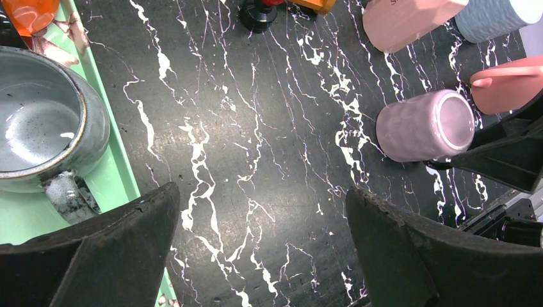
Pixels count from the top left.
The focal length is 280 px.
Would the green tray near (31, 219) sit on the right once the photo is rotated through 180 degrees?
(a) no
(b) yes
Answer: b
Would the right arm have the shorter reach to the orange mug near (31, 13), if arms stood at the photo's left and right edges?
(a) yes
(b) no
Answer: b
